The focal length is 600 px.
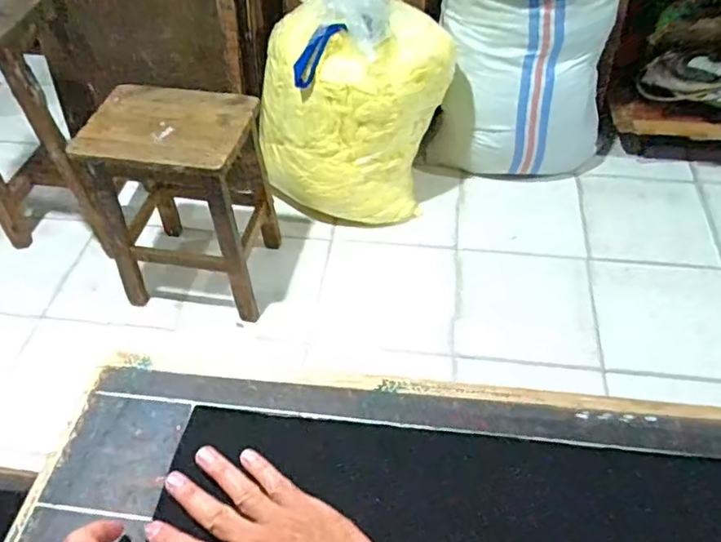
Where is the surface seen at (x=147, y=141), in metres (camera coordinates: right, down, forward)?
(-0.506, -0.307, 1.413)

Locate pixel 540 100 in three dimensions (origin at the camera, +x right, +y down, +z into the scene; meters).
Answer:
(0.554, -0.524, 1.833)

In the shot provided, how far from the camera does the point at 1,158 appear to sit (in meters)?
2.510

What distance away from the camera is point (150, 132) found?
1432 millimetres

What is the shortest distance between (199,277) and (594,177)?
139.2cm

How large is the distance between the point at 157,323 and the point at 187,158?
0.601 meters

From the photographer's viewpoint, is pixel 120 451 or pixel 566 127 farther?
pixel 566 127

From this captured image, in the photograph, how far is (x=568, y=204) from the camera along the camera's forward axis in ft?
6.366

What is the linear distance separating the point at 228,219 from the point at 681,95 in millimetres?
1673

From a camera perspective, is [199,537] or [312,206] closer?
[199,537]

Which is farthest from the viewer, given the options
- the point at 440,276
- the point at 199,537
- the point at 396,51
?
the point at 440,276

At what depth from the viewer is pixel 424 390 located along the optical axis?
20.40 inches

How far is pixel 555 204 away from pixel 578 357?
0.524m

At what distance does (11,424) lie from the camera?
5.285ft

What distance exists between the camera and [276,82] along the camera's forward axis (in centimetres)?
174.3

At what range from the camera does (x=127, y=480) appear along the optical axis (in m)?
0.481

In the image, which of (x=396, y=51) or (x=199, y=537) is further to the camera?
(x=396, y=51)

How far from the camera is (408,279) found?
70.70 inches

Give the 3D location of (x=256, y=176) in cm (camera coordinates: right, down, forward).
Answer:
(-29.2, -26.5, 167.2)

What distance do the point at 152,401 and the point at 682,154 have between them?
7.127 feet

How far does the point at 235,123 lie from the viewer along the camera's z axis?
143.2cm

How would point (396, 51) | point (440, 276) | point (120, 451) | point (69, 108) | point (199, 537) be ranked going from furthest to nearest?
point (69, 108)
point (440, 276)
point (396, 51)
point (120, 451)
point (199, 537)

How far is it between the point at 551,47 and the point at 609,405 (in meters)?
1.475
